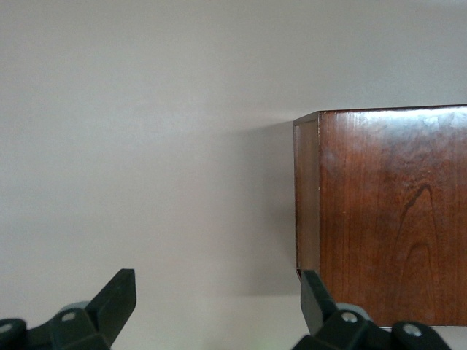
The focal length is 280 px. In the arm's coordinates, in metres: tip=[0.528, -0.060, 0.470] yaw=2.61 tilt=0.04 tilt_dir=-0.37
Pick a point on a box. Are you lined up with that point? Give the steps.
Box: pixel (394, 219)
Going straight down, the gripper lands at: (239, 186)
Offset right in the picture ≈ 0.239 m
Offset up in the picture ≈ -0.028 m
Picture right, in the arm's axes = (cos(yaw), sin(yaw)) = (cos(2.61), sin(2.61)) = (-0.862, 0.507)
Picture up, in the arm's axes = (-sin(yaw), cos(yaw)) = (-0.507, -0.862)
Move = offset right × picture right + offset up × picture up = 0.239 × (-0.862, 0.507) + (-0.028) × (-0.507, -0.862) = (-0.192, 0.145) m
New position = tip + move = (0.528, -0.060) + (-0.192, 0.145) = (0.336, 0.085) m
Length of the move = √((-0.192)² + 0.145²) = 0.241 m
Lined up (within 0.02 m)? 0.241 ≥ 0.02, so no
